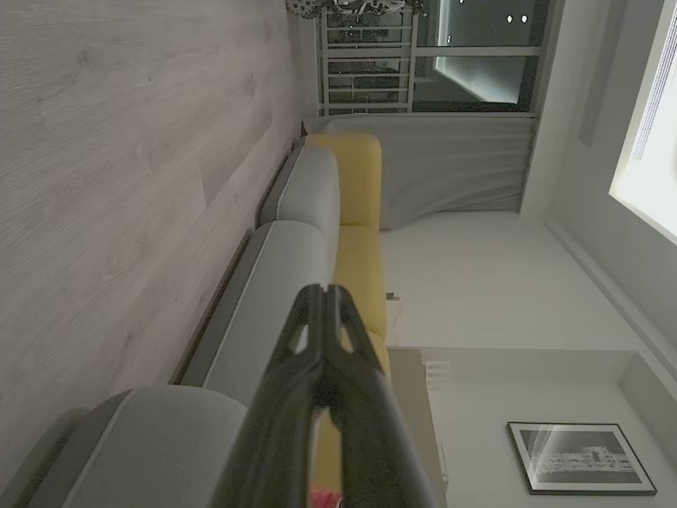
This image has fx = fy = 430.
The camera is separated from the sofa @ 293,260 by 1.63 meters.
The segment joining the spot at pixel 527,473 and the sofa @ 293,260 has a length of 1.69 meters.
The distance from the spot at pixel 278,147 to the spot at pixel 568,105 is 2.57 meters.
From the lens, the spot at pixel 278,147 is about 2.64 meters away.
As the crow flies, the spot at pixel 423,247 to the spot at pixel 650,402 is 1.85 meters.
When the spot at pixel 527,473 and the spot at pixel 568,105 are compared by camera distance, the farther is the spot at pixel 568,105.
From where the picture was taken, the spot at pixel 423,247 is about 3.61 meters away.
